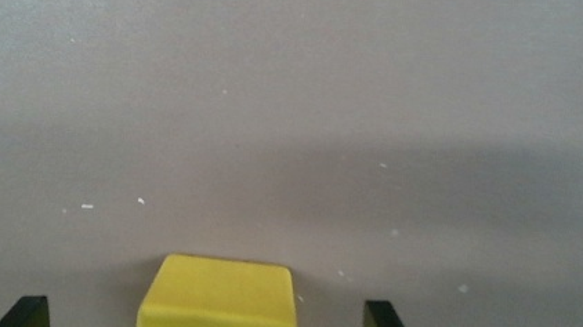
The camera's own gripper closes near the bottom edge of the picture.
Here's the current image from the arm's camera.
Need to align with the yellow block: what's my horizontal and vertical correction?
2mm to the right and 1mm down
